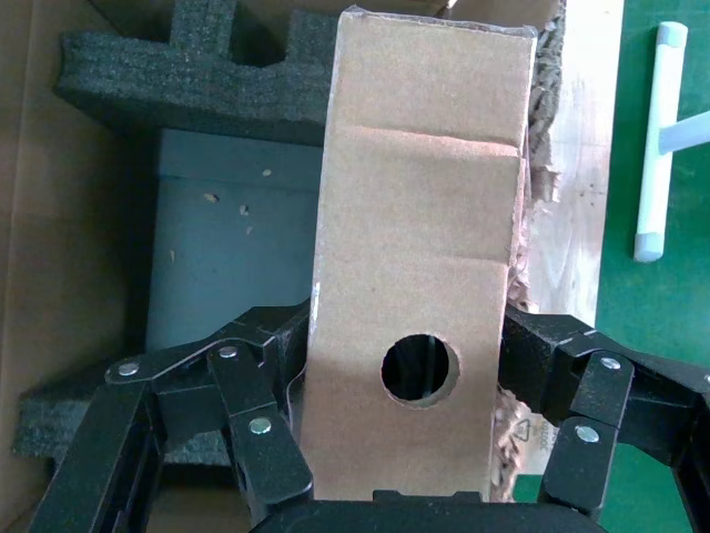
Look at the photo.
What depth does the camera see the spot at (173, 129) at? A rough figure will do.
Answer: 42 cm
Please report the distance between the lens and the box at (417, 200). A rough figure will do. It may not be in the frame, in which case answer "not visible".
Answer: 12 cm
